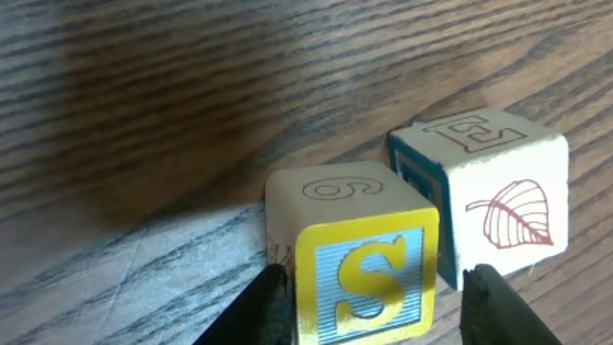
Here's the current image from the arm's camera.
Prompt: Right or left: which way to slide the gripper toward the faint drawing @ <515, 216>? Tell me briefly.
Response: right

Prompt: Is the yellow-faced block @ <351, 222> on the gripper's line, within 4 centimetres?
Response: yes

Prompt: Would a 3 centimetres advance of the TCP along its approach vector fall short of the faint drawing @ <515, 216>?
Response: no

Prompt: How far from the camera would you say the yellow-faced block is? No need to be exact. Tell me briefly.
Response: 9 centimetres or so.

